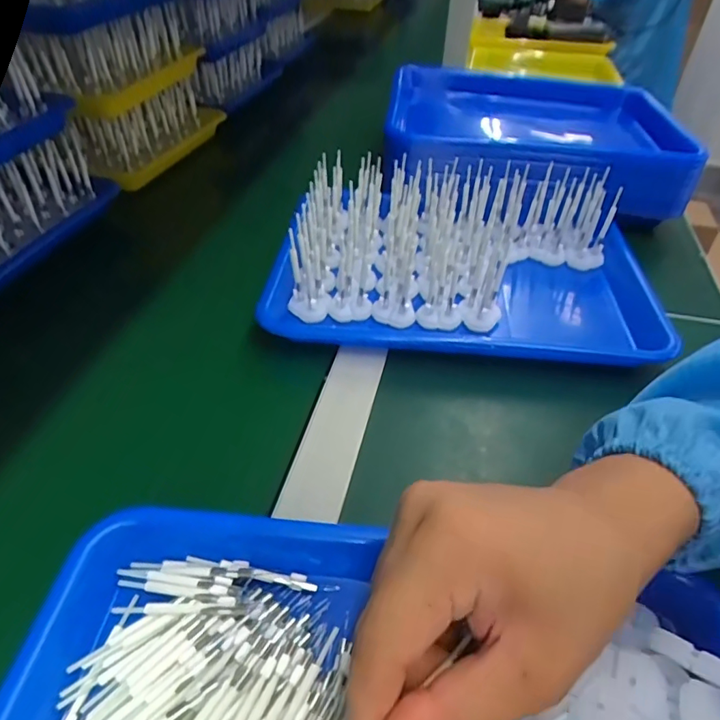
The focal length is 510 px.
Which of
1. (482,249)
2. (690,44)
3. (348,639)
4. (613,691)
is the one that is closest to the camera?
(613,691)

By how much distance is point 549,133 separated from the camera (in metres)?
0.707

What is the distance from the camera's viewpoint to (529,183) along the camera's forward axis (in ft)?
1.742

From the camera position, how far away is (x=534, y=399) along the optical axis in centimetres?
39.1

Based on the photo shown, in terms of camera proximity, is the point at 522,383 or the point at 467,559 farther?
the point at 522,383

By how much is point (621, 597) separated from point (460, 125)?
682 millimetres

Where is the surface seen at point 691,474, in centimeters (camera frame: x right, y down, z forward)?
(14.5, 5.0, 22.2)

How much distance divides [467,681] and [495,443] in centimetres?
20.4

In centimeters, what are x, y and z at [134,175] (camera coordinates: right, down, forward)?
(-26.4, -21.5, 60.7)

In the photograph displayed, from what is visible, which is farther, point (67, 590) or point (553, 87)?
point (553, 87)

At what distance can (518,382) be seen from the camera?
40.3 centimetres

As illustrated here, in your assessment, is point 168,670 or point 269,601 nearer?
point 168,670

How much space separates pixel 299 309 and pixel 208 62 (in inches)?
21.29

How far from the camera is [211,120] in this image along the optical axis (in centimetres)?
73.0

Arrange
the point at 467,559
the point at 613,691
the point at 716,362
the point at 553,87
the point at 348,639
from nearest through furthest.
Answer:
the point at 467,559 < the point at 613,691 < the point at 348,639 < the point at 716,362 < the point at 553,87

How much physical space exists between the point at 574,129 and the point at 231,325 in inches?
24.81

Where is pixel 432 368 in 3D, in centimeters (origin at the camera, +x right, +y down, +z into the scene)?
(5.9, 0.7, 41.3)

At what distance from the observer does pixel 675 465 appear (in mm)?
224

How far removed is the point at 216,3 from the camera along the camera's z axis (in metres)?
0.744

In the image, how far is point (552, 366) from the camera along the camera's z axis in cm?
41.3

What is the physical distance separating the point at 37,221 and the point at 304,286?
0.946ft

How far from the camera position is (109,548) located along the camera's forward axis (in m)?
0.271

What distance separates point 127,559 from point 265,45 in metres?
0.875
